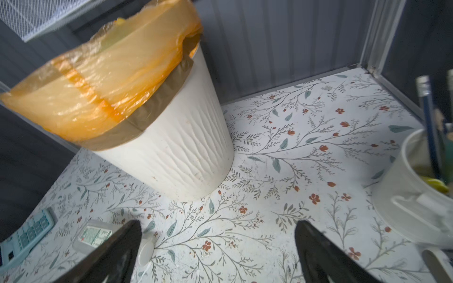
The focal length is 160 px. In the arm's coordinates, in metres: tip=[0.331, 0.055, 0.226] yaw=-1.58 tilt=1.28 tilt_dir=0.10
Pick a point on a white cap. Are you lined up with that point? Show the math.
White cap: at (144, 251)
Going straight down, the gripper lands at: (266, 277)
Error right in the image ≈ -0.212 m
Error up in the image ≈ 0.043 m
Image right, in the arm's axes = (cos(yaw), sin(yaw)) = (cos(-1.58), sin(-1.58)) = (-0.009, -1.000)
Image up, in the arm's axes = (-sin(yaw), cos(yaw)) = (1.000, -0.009)
Move = error right × image right + error up × image up = -0.212 × (-0.009, -1.000) + 0.043 × (1.000, -0.009) = (0.045, 0.212) m
Goal = tip + move = (0.331, 0.055) + (0.045, 0.212) = (0.376, 0.267) m
Length of the move = √(0.045² + 0.212²) = 0.217 m
Lined up (within 0.02 m)? 0.217 ≥ 0.02, so no
